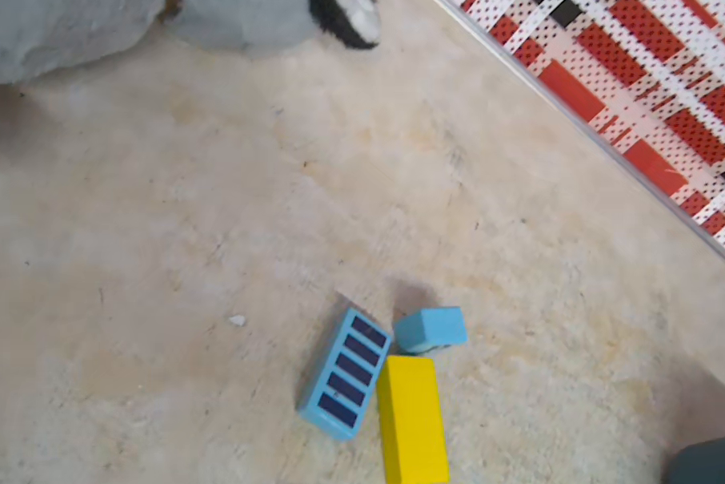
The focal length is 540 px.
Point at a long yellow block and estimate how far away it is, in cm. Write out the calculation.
Pixel: (406, 389)
Endpoints: (380, 423), (441, 417)
Span in the image = sqrt((441 - 380)^2 + (423 - 417)^2) = 61 px
Actual span ≈ 3.3 cm
Depth = focal length * actual span / span in the image = 540 * 3.3 / 61 = 29.2 cm
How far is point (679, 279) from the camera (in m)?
0.463
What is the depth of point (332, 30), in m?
0.283
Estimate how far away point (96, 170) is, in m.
0.259
